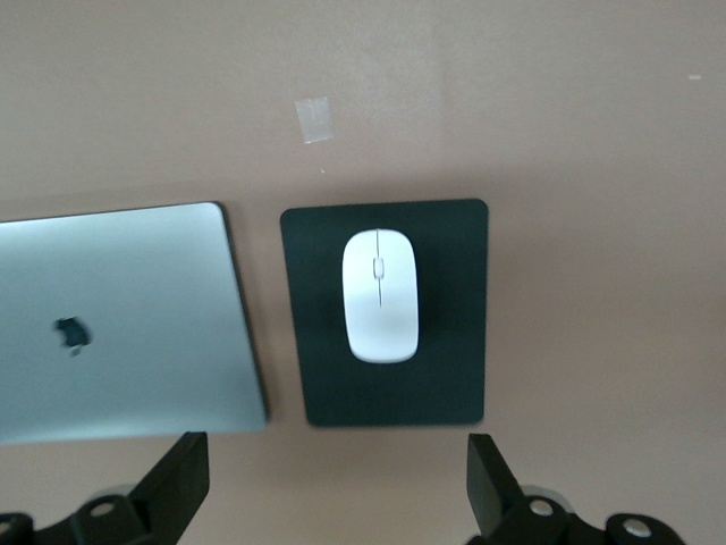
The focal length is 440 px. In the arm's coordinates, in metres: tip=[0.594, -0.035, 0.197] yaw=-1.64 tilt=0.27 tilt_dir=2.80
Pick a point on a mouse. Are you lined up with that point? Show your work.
Mouse: at (379, 260)
Going straight down, the gripper lands at: (371, 269)
Offset right in the picture ≈ 0.006 m
Offset up in the picture ≈ 0.007 m
Picture right, in the arm's axes = (cos(yaw), sin(yaw)) = (cos(-1.64), sin(-1.64)) = (-0.069, -0.998)
Picture up, in the arm's axes = (-sin(yaw), cos(yaw)) = (0.998, -0.069)
Move = offset right * picture right + offset up * picture up = 0.006 * (-0.069, -0.998) + 0.007 * (0.998, -0.069) = (0.007, -0.006) m
New position = tip + move = (0.594, -0.035) + (0.007, -0.006) = (0.601, -0.041) m
Distance to move = sqrt(0.007^2 + (-0.006)^2) = 0.009 m
Lined up (within 0.02 m)? 0.009 < 0.02, so yes
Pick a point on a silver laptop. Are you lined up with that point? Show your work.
Silver laptop: at (125, 335)
Going straight down, the gripper lands at: (371, 269)
Offset right in the picture ≈ -0.213 m
Offset up in the picture ≈ -0.059 m
Picture right, in the arm's axes = (cos(yaw), sin(yaw)) = (cos(-1.64), sin(-1.64)) = (-0.069, -0.998)
Picture up, in the arm's axes = (-sin(yaw), cos(yaw)) = (0.998, -0.069)
Move = offset right * picture right + offset up * picture up = -0.213 * (-0.069, -0.998) + (-0.059) * (0.998, -0.069) = (-0.044, 0.217) m
New position = tip + move = (0.594, -0.035) + (-0.044, 0.217) = (0.550, 0.182) m
Distance to move = sqrt((-0.044)^2 + 0.217^2) = 0.221 m
Lined up (within 0.02 m)? 0.221 >= 0.02, so no
